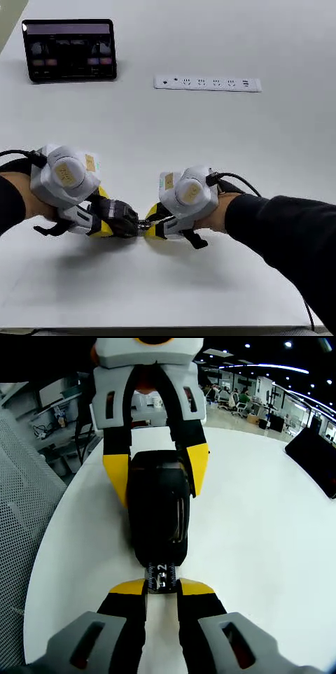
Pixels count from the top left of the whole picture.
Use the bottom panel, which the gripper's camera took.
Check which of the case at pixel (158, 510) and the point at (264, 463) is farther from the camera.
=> The point at (264, 463)
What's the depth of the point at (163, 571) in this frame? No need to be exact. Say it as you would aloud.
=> Five inches
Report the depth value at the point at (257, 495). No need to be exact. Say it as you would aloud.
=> Eight inches
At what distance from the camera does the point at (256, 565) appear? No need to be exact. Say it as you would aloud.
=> Five inches
